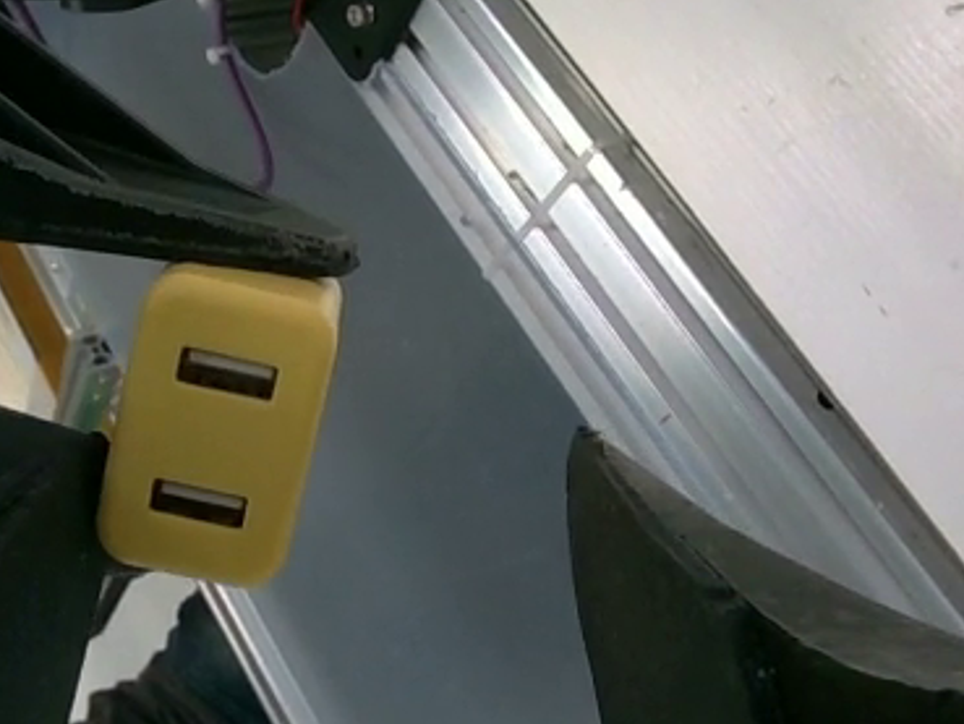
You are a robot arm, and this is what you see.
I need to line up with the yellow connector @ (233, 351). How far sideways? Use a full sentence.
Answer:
To be in line with the yellow connector @ (233, 351), the fingertips should slide 0.5 in to the left.
